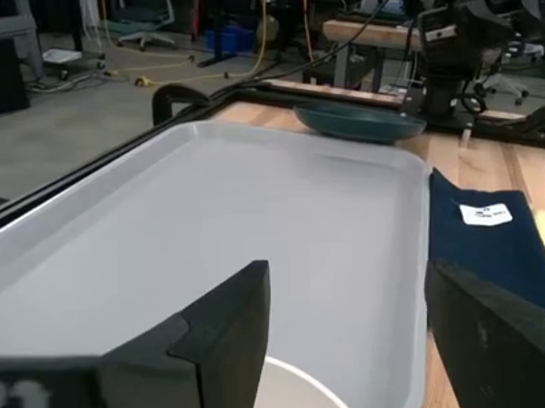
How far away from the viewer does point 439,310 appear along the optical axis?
0.09m

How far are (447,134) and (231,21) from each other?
4.49m

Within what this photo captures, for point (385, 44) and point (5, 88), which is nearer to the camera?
point (385, 44)

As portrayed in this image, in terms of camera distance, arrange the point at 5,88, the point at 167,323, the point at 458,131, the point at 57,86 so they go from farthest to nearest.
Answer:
the point at 57,86 → the point at 5,88 → the point at 458,131 → the point at 167,323

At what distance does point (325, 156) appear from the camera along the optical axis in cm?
58.9

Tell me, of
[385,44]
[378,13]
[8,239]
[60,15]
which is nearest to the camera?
[8,239]

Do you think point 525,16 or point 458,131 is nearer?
point 525,16

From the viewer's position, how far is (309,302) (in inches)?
13.28

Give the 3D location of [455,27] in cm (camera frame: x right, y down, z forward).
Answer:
(22.0, -21.3, 49.5)

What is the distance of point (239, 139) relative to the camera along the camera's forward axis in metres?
0.62

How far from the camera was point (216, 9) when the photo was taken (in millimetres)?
4391

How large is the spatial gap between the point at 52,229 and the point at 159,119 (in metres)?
0.38

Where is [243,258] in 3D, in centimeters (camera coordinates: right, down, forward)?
(-2.5, 4.9, 38.6)

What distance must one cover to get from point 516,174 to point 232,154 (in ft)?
1.29

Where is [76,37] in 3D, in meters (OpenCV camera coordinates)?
(-1.906, -1.627, 4.363)

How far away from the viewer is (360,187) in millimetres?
511

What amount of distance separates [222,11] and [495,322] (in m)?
4.90

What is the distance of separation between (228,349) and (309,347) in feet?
0.80

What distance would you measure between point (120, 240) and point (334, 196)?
9.05 inches

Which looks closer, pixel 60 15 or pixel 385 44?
pixel 385 44

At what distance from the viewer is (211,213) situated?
452 millimetres

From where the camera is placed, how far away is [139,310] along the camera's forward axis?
328mm

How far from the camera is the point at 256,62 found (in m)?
4.67
